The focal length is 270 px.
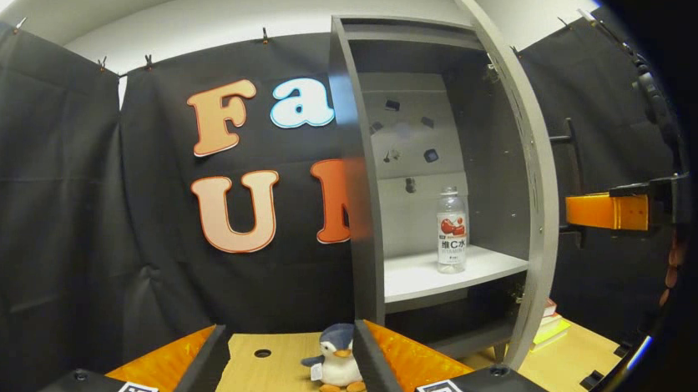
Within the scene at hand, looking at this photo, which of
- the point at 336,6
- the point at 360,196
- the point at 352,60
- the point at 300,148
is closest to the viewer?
the point at 352,60

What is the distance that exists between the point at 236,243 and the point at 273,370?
20.79 inches

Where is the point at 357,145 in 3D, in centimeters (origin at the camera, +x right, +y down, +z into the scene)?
(2.0, -11.2, 51.9)

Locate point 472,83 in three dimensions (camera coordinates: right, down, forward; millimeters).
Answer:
(377, -361, 656)

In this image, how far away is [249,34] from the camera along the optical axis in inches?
40.46

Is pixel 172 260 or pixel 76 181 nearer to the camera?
pixel 76 181

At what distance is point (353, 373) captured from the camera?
1.662 feet

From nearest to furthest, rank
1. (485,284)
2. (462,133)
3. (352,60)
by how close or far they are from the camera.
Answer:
(352,60), (485,284), (462,133)

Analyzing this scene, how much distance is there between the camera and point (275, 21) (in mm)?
1059

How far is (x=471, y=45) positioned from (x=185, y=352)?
828mm

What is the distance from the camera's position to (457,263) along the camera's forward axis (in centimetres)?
54.9

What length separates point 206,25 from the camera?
3.303ft

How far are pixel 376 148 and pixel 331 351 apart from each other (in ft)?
2.045

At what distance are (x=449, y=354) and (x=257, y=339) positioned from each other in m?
0.712

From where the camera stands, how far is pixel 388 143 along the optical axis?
30.85 inches

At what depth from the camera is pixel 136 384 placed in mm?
52

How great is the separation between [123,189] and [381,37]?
107.0cm

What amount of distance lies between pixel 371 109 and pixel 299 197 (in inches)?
16.44

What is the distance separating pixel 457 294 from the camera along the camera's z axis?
2.484 feet

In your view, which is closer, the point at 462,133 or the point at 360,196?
the point at 360,196

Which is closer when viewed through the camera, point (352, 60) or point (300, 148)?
point (352, 60)

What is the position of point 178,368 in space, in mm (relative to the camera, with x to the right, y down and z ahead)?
(-69, 87, 75)

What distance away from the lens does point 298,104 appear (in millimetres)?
958
